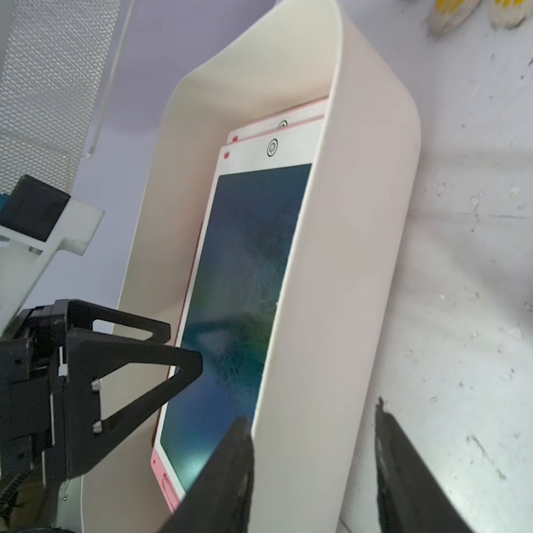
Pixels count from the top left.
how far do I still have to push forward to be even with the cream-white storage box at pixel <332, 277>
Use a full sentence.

Measured along the approach axis, the fingertips are short of the cream-white storage box at pixel <332, 277> by 4.8 cm.

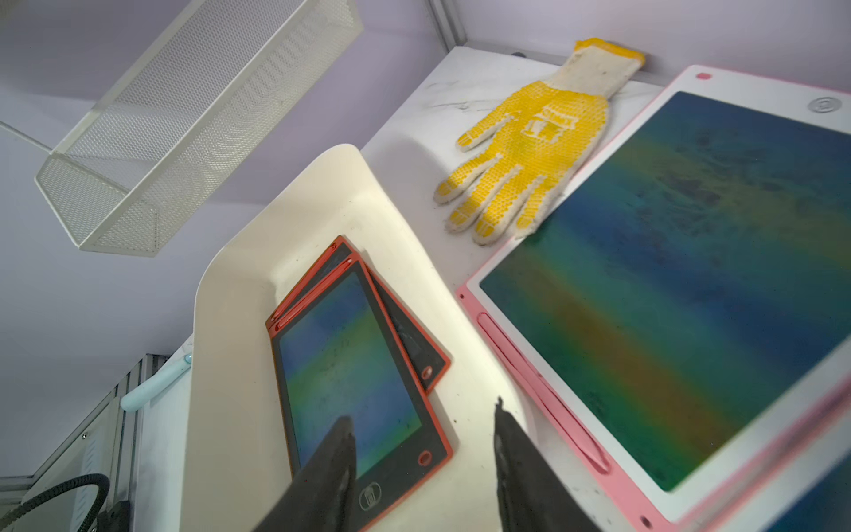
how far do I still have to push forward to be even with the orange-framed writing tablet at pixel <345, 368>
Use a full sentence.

Measured along the approach axis, the fingertips are short of the orange-framed writing tablet at pixel <345, 368> by 15.2 cm.

